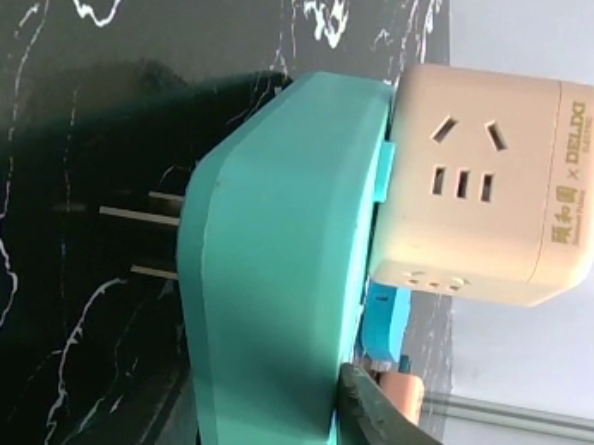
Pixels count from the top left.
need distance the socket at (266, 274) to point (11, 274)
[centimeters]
Around 4.2 cm
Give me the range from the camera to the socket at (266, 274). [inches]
Around 4.5 in
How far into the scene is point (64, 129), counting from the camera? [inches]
Around 4.7 in
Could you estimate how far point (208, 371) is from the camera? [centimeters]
Around 13.1 cm
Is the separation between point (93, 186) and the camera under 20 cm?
Yes
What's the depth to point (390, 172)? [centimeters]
Around 17.7 cm
